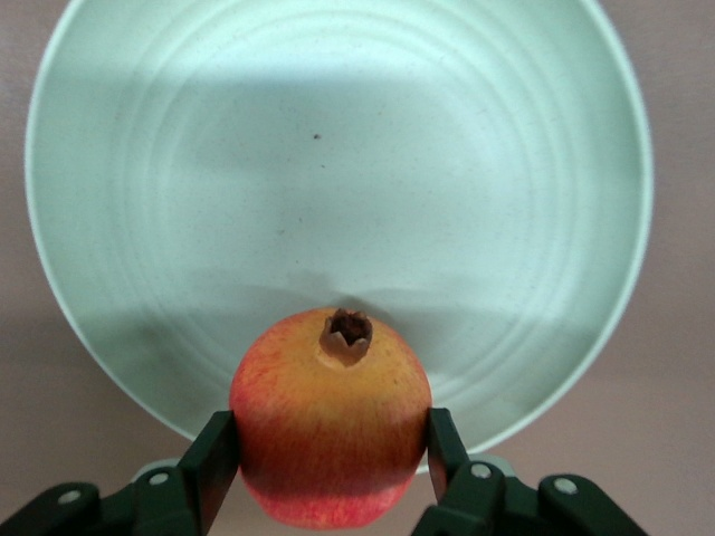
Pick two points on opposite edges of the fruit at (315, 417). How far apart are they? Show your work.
True size ≈ 6.6 cm
Endpoints: (229, 403), (424, 435)
Size in pixels = √((424 - 229)² + (435 - 403)²) = 198 px
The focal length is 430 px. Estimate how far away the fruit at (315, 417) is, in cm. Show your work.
Depth = focal length × true size / size in pixels = 430 × 6.6 / 198 = 14.3 cm
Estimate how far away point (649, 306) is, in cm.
18.7
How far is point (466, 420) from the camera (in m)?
0.190
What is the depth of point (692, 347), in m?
0.193
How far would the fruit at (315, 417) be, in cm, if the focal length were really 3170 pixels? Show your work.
Depth = focal length × true size / size in pixels = 3170 × 6.6 / 198 = 105.7 cm
